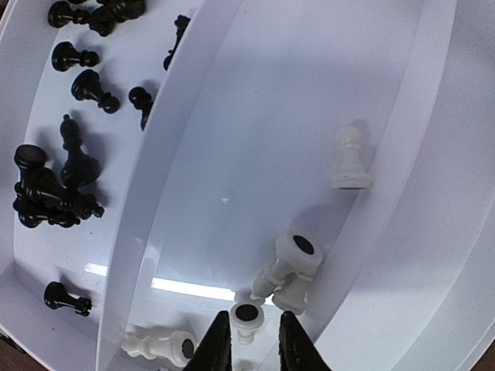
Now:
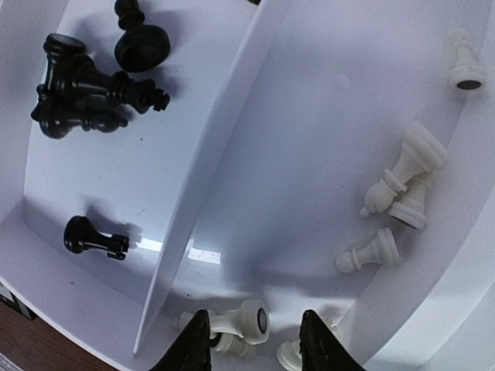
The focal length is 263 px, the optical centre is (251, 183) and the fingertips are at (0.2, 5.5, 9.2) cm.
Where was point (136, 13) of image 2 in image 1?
[75, 139]
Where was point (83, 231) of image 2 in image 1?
[58, 294]
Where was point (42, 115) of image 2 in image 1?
[20, 210]
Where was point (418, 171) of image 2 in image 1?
[291, 271]
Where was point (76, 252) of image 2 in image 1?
[53, 308]
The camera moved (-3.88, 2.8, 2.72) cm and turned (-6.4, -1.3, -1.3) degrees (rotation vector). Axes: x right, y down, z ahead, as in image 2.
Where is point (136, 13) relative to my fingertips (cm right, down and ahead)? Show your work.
Match in image 1: (75, 139)
Lens distortion: too large to triangulate
Depth by eye ≈ 7.7 cm
Right of the camera ≈ -4.2 cm
Down from the camera ≈ -6.3 cm
Offset = (right, down, depth) - fingertips = (-4.2, -6.3, 7.7) - (0.2, 5.5, 9.2) = (-4.4, -11.8, -1.5) cm
If I closed now, would that point be between the fingertips? no
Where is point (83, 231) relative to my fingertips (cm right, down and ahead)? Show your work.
Match in image 1: (58, 294)
Lens distortion: too large to triangulate
Depth by eye ≈ 9.8 cm
Right of the camera ≈ -7.4 cm
Down from the camera ≈ 2.1 cm
Offset = (right, down, depth) - fingertips = (-7.4, 2.1, 9.8) - (0.2, 5.5, 9.2) = (-7.6, -3.4, 0.6) cm
If I closed now, would that point be between the fingertips? no
